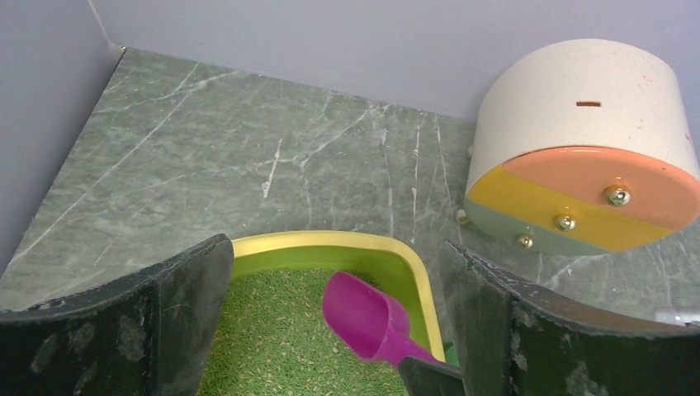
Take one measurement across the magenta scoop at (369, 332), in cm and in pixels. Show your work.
Physical size ≈ 6.2 cm
Opposite edges: (352, 350), (399, 302)
Apparent size = √((399 - 352)² + (350 - 302)²) = 67 px
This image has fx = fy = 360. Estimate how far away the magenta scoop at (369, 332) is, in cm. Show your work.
Distance = focal length · physical size / apparent size = 360 · 6.2 / 67 = 33.3 cm
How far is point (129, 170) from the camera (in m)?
0.502
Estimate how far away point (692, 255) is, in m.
0.611
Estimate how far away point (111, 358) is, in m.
0.073
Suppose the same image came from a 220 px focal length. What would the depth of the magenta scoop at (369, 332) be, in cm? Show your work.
Distance = focal length · physical size / apparent size = 220 · 6.2 / 67 = 20.4 cm
